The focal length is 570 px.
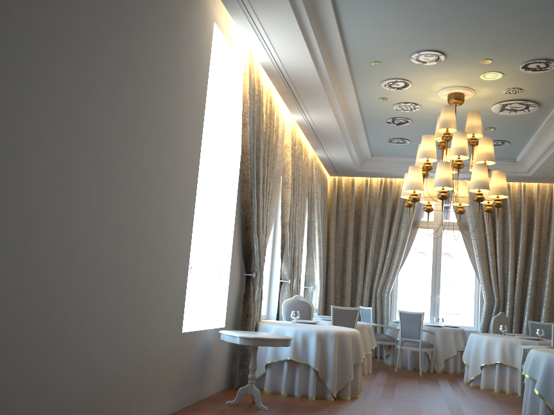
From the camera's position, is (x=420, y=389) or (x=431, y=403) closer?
(x=431, y=403)

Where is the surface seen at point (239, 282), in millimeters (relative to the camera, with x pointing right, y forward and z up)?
(-490, 7478, -988)

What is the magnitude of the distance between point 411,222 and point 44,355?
10.4 metres

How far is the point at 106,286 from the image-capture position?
13.7ft

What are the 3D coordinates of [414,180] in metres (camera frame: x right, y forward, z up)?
(1.88, 7.82, 0.37)

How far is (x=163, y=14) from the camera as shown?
4.90 m

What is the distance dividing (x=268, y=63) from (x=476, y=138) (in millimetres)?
3197

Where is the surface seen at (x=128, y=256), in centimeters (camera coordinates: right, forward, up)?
(-117, 449, -39)

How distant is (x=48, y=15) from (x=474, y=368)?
837 centimetres

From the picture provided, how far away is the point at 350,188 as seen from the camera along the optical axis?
13.4m

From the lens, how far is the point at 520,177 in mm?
12127

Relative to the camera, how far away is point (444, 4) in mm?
5904

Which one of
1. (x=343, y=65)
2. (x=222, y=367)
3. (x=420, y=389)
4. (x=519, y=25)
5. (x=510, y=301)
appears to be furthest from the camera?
(x=510, y=301)

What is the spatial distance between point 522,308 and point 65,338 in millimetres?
10945

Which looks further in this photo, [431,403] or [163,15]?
[431,403]

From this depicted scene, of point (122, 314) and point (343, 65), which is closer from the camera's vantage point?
point (122, 314)

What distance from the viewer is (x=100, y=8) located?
12.9 feet

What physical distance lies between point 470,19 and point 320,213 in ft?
20.2

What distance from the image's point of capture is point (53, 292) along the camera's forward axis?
11.7 ft

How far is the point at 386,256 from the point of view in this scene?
12853 millimetres

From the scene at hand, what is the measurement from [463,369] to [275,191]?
5.39 m

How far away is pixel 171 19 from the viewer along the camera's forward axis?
5.05m

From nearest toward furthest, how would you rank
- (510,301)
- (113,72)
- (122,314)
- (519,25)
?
(113,72) → (122,314) → (519,25) → (510,301)
